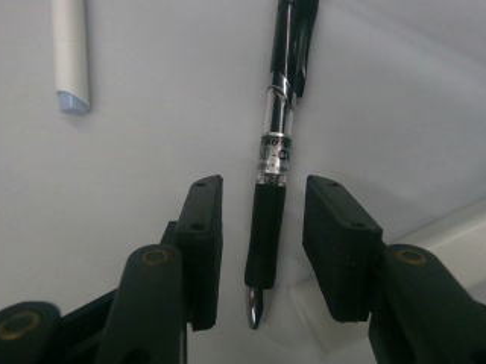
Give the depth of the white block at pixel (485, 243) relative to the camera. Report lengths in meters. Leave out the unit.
0.106
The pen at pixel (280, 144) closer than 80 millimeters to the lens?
no
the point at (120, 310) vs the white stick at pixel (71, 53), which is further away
white stick at pixel (71, 53)
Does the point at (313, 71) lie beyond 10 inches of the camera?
no
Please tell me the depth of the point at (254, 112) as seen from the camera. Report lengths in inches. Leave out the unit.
5.3
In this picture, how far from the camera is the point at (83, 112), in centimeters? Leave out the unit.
13.9
